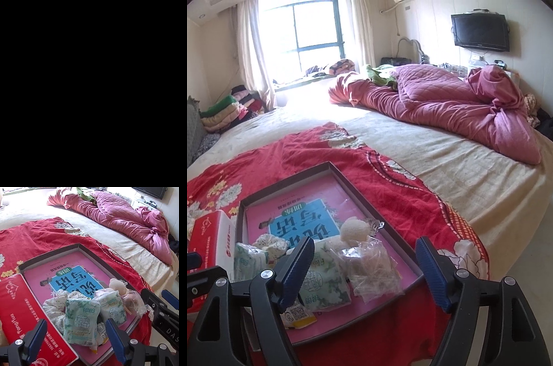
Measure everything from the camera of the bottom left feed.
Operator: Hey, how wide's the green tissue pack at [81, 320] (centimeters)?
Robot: 5.2
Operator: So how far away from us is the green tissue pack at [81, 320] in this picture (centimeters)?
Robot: 16.2
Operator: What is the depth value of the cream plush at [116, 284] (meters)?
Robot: 0.258
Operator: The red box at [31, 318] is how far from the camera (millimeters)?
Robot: 139
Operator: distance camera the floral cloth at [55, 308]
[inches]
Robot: 8.4
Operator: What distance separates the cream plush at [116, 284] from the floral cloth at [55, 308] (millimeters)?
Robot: 156
